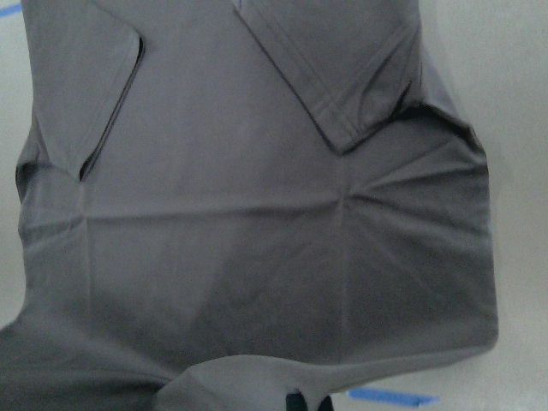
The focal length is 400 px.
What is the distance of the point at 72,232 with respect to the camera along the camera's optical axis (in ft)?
1.431

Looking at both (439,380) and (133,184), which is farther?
(133,184)

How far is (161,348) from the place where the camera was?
39.3 cm

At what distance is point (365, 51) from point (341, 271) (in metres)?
0.181

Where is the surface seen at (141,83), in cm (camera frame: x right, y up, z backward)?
(-13.5, 12.2, -40.0)

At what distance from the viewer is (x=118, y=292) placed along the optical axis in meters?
0.413

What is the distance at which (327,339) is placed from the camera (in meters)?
0.336

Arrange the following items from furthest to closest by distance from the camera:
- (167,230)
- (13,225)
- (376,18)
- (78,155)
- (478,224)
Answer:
(13,225) > (78,155) > (167,230) > (376,18) > (478,224)

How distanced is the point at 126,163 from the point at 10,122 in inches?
6.96

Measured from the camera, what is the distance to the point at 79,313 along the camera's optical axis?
43.2cm

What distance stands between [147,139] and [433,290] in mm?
298

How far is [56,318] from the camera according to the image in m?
0.443

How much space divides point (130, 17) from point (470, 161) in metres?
0.346

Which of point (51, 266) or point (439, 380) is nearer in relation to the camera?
point (439, 380)

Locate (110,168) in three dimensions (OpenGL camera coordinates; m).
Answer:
(-0.174, 0.038, -0.417)

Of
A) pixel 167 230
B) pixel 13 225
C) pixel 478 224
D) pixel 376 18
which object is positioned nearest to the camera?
pixel 478 224

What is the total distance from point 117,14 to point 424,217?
35.8 cm

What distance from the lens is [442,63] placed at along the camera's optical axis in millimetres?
298

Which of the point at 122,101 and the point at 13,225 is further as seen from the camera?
the point at 13,225

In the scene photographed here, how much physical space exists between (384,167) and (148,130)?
9.21 inches

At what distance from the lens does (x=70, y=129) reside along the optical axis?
430mm

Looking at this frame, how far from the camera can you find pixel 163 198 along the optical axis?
392 mm

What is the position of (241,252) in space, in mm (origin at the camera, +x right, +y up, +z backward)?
(-31, -44, -362)
